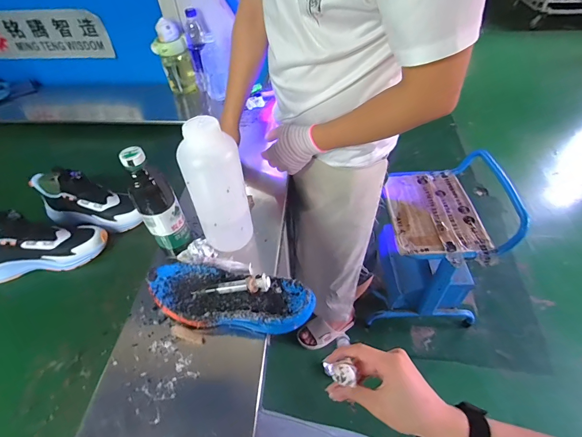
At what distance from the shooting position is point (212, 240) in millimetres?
620

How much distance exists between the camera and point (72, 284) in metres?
0.63

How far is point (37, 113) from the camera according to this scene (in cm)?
118.2

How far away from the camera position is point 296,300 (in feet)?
1.70

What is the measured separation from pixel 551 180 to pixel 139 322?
7.542ft

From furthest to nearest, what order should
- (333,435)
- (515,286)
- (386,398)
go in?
(515,286)
(333,435)
(386,398)

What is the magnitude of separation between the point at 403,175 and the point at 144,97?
999mm

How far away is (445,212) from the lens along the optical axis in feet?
3.40

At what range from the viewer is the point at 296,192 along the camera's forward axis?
82.2 cm

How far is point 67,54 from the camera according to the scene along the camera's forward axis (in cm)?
106.1

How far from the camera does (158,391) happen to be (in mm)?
462

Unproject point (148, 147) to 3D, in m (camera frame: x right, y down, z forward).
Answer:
(-0.430, -0.215, 0.991)

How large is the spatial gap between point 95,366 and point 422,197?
3.228ft

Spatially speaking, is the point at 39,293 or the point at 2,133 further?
the point at 2,133

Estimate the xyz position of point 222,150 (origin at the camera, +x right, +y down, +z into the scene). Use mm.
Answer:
(-102, -101, 487)

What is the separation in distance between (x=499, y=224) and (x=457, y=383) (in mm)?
861

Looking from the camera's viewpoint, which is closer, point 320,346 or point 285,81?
point 285,81

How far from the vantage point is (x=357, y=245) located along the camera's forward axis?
84.6 cm

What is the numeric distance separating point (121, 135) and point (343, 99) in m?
0.73

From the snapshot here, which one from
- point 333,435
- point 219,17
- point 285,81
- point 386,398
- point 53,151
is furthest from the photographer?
point 53,151

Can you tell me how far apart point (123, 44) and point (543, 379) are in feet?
6.25

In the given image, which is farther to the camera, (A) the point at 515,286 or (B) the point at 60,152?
(A) the point at 515,286

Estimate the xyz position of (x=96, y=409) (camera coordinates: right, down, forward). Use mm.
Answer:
(-269, 264, 453)
